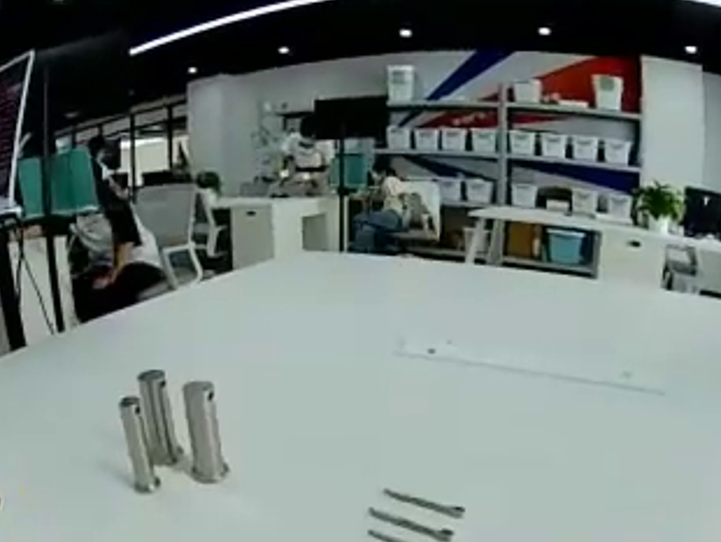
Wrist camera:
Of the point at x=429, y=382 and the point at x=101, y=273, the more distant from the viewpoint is the point at x=101, y=273.
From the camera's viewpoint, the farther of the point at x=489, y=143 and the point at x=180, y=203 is the point at x=489, y=143.
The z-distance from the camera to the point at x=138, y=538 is 0.22 m.
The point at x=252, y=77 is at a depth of 6.22 m.
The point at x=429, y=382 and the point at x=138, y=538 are 0.30 m apart.
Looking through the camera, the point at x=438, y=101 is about 5.32 m away.
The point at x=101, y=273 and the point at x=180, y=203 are 0.72 m apart.
